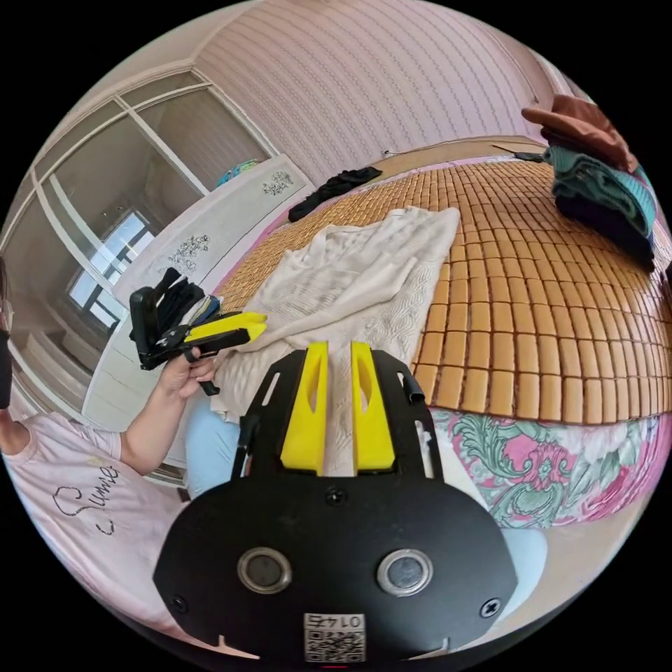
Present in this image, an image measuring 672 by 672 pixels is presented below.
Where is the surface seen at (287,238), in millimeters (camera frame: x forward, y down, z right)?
(884, -513, -227)

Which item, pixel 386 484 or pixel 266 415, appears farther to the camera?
pixel 266 415

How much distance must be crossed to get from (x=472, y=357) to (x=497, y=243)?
0.208 m

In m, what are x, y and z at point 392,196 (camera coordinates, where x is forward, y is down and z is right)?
(0.542, -0.490, 0.198)

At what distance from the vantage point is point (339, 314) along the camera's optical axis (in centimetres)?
26.4

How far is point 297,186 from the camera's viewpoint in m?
1.566

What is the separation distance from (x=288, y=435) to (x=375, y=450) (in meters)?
0.031

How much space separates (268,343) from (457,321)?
0.286 meters

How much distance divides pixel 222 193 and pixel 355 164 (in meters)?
1.236

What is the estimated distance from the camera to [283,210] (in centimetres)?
148.5

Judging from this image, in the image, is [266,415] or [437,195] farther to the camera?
[437,195]

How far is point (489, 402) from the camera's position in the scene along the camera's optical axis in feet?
0.459

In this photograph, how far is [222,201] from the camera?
1115mm

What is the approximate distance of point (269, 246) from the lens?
0.995 meters

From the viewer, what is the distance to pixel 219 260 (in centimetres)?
116.9

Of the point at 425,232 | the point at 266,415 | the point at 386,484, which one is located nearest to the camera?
the point at 386,484

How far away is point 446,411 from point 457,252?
0.244 metres

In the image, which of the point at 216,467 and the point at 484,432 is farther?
the point at 216,467

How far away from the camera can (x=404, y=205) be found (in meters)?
0.458

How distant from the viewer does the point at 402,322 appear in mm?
204

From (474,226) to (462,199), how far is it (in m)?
0.151

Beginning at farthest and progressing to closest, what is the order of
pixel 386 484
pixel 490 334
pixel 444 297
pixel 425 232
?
pixel 425 232 → pixel 444 297 → pixel 490 334 → pixel 386 484

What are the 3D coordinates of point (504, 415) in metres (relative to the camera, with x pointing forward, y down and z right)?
(0.127, 0.064, 0.149)
